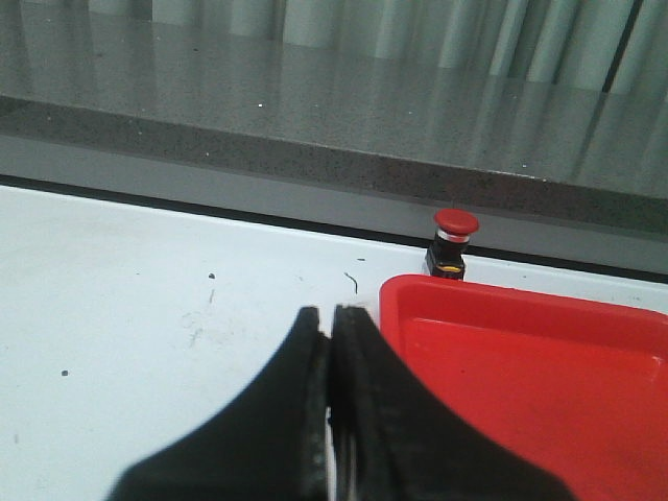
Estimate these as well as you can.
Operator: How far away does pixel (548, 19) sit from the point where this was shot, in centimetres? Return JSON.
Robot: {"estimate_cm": 99.7}
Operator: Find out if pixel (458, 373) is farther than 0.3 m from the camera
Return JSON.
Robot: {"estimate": true}
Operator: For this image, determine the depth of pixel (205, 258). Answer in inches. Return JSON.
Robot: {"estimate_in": 18.5}
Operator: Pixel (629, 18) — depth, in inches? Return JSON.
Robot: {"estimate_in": 39.3}
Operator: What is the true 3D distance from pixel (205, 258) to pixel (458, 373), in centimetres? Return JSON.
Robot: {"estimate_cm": 24.3}
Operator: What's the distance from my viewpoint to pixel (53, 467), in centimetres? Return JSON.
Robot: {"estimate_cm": 26.9}
